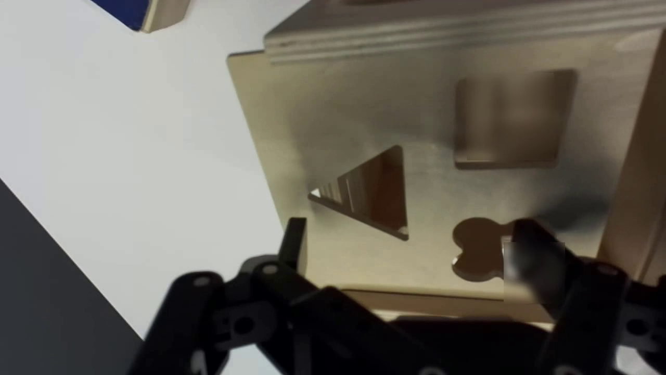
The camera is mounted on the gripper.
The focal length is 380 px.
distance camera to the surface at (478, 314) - 17.8 cm
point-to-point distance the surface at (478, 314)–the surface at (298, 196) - 10.0 cm
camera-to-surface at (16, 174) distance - 41.0 cm
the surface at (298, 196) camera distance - 17.1 cm
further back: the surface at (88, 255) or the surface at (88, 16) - the surface at (88, 255)
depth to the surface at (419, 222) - 16.4 cm
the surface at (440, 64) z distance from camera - 12.0 cm
